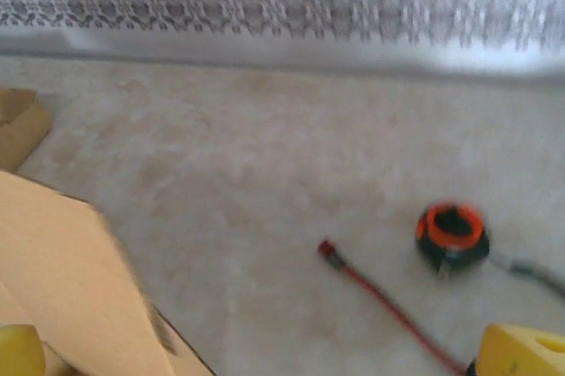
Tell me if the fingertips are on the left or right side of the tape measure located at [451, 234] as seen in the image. Left
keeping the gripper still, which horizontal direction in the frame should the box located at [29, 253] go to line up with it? Right
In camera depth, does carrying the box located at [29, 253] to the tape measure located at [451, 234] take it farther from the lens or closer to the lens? Farther
